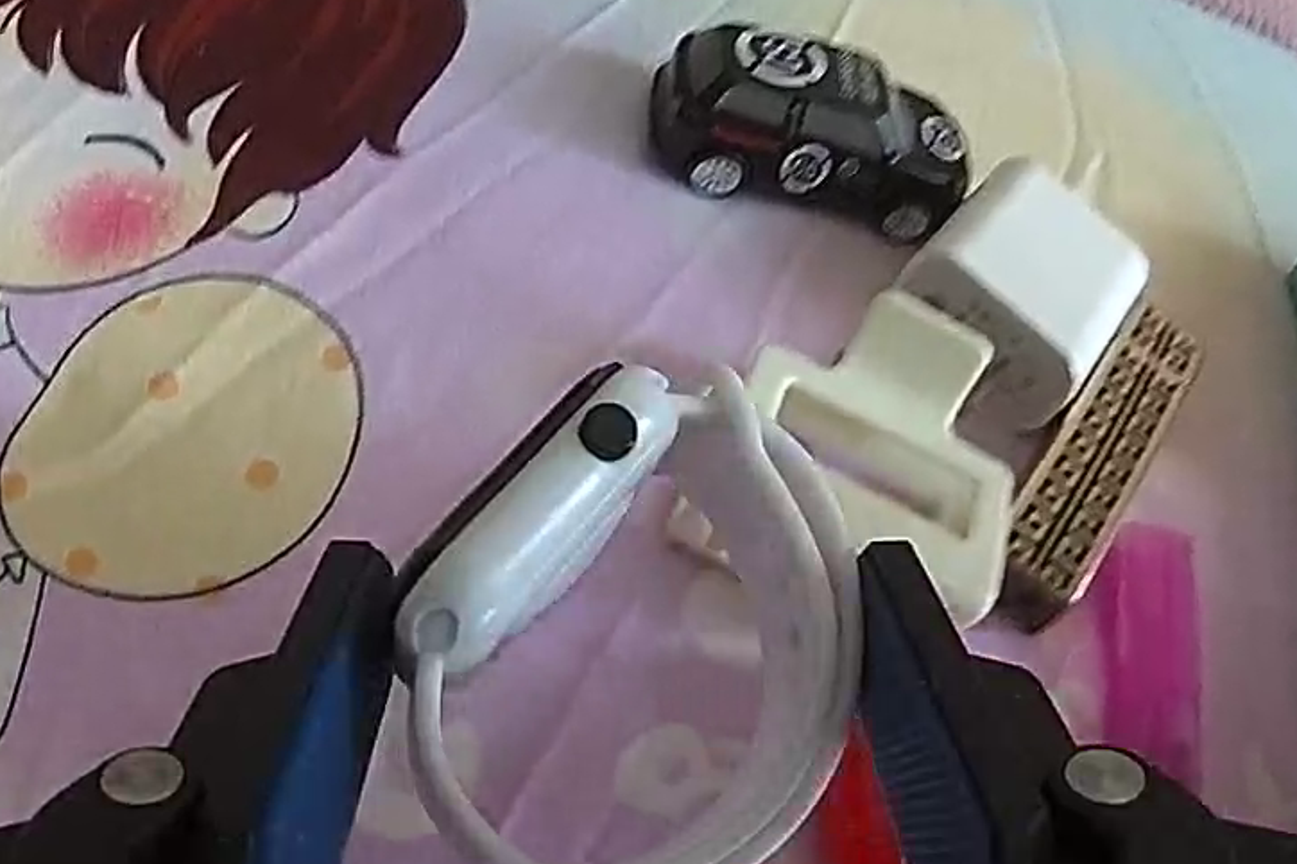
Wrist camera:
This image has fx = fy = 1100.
* **required jaw opening for the black toy car:** 3.6cm
* **deeper object, the pink lighter vs the black toy car:** the black toy car
* **est. length of the black toy car:** 7.3cm
* **measured depth of the patterned brown box:** 19.3cm
* **the white charger z-depth:** 20.2cm
* **camera-to-cream hair clip distance:** 18.0cm
